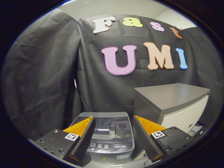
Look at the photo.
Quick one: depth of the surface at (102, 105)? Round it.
The depth is 66cm.
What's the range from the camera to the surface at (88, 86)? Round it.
It's roughly 65cm from the lens.
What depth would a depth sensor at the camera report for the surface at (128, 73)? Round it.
That's 59cm.
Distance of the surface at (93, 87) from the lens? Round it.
It's about 65cm away.
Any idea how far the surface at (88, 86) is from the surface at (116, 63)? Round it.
Estimated: 32cm.
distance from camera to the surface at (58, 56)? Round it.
Estimated at 42cm.
